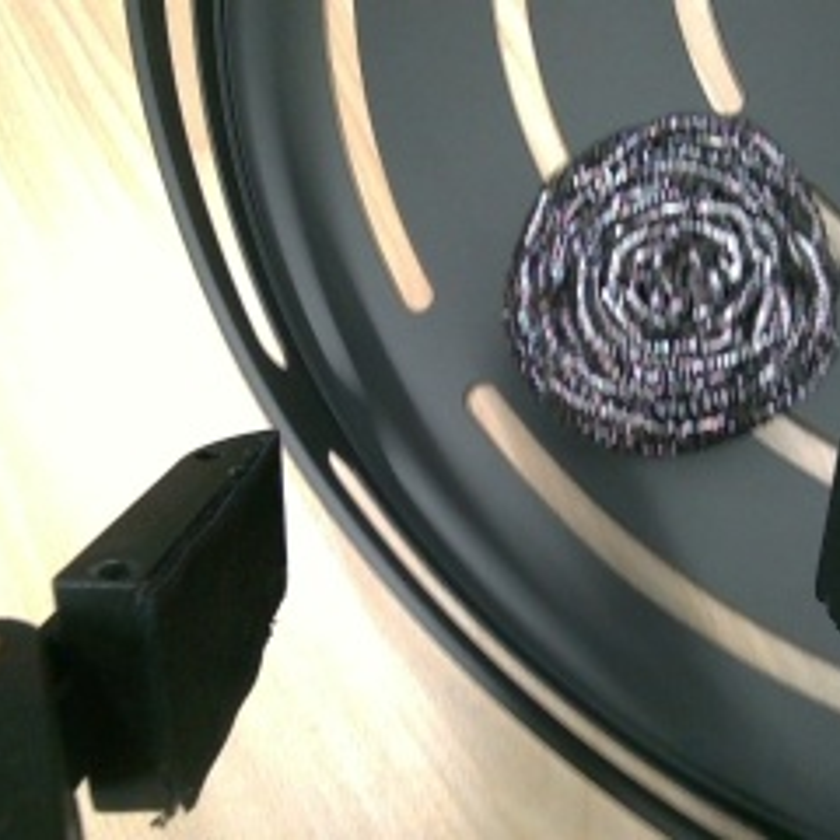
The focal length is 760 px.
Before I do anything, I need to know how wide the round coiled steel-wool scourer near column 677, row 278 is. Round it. 5 cm
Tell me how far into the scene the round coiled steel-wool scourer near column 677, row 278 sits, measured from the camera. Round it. 12 cm
